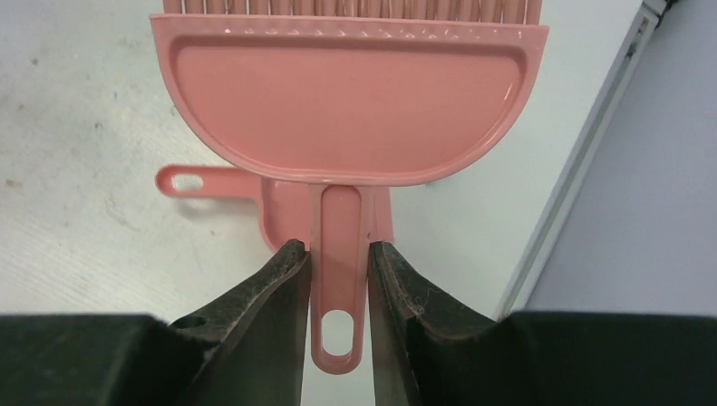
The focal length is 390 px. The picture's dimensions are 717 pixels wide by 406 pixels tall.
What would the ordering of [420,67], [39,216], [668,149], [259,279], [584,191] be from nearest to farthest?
[259,279], [420,67], [39,216], [668,149], [584,191]

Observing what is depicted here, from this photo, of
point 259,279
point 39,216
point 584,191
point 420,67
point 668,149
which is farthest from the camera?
point 584,191

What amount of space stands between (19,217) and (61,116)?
92mm

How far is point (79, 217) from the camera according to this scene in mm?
320

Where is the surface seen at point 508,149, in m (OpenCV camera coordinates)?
(0.159, -0.057, 0.419)

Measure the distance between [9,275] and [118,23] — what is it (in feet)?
0.78

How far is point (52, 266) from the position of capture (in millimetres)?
310

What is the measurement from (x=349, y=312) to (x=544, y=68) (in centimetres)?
41.2

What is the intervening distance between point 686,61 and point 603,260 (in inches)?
9.91

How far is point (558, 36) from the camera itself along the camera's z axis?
457 mm

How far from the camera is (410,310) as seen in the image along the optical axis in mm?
81

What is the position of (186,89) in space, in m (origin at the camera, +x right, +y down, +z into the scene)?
(-0.055, -0.036, 0.122)

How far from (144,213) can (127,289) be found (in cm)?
6.5

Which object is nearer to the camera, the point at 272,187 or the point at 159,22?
the point at 159,22

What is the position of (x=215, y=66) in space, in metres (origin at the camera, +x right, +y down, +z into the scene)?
(-0.045, -0.042, 0.121)

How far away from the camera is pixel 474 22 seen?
124 mm

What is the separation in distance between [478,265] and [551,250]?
10.3 centimetres

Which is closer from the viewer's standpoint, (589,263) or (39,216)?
(39,216)

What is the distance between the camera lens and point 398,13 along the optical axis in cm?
12.2

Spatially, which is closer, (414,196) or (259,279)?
(259,279)

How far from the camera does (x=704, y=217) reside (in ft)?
1.04

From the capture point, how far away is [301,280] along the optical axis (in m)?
0.11

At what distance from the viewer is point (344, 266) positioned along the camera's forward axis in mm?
144
